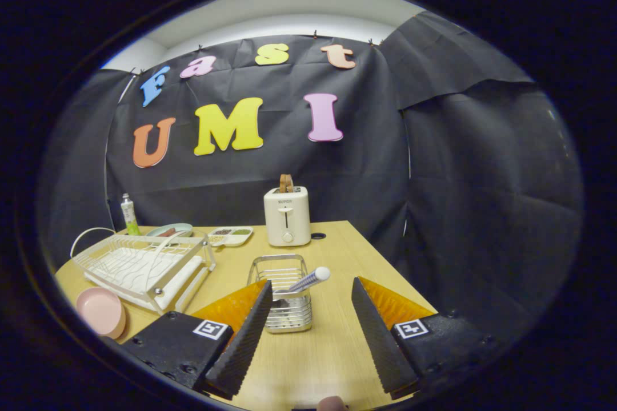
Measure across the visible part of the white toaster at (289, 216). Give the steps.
Real size ≈ 12.1 cm
Endpoints: (265, 218), (308, 215)
Apparent size = √((308 - 265)² + (218 - 215)²) = 43 px
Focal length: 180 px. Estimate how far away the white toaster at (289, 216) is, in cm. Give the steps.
Distance = focal length · real size / apparent size = 180 · 12.1 / 43 = 50.7 cm
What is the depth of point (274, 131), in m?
0.761
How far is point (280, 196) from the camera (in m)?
0.482
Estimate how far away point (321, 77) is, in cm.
71.7
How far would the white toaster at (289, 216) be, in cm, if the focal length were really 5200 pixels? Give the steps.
Distance = focal length · real size / apparent size = 5200 · 12.1 / 43 = 1463.3 cm
